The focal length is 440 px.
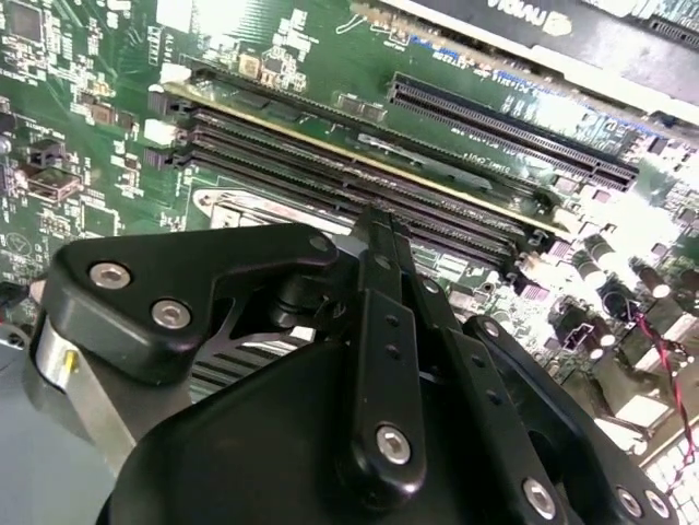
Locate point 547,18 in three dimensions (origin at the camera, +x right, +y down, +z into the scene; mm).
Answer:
(36, -43, 76)

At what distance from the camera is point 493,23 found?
0.08 m

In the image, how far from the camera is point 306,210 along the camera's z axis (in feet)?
0.58

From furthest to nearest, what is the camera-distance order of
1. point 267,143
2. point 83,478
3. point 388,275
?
point 83,478 > point 267,143 > point 388,275

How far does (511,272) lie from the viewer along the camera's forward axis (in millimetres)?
167

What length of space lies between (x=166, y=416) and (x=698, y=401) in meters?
0.19

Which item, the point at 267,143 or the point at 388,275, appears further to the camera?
the point at 267,143

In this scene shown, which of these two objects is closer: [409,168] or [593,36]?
[593,36]

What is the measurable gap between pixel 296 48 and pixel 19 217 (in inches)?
5.99

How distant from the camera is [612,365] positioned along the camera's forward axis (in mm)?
191

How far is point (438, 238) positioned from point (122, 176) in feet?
0.44

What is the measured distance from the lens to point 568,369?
20.4 centimetres

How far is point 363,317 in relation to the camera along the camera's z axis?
8.7 cm

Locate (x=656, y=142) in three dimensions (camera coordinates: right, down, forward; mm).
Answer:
(108, -41, 149)

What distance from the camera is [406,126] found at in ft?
0.51

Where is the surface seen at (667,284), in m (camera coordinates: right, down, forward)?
(0.131, 0.010, 0.175)

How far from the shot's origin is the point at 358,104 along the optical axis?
154 millimetres

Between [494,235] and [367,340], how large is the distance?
108 millimetres

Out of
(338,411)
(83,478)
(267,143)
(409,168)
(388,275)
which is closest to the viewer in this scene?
(338,411)

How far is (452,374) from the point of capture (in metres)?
0.09

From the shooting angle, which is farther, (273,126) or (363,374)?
(273,126)

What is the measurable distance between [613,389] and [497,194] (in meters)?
0.11

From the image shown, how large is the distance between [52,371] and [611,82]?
11.3 centimetres
